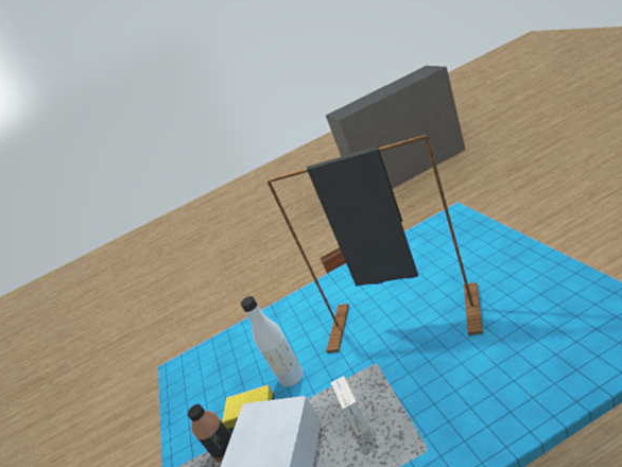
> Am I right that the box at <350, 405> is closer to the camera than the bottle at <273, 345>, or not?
Yes.
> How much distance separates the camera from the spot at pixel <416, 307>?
Somewhere near 107.3 cm.
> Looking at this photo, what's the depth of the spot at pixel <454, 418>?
78.9 cm from the camera.
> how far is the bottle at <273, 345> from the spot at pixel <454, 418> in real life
It's about 38.5 cm.
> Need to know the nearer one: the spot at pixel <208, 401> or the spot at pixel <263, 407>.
The spot at pixel <263, 407> is closer to the camera.
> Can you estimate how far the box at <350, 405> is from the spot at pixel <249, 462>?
Looks like 19.8 cm.
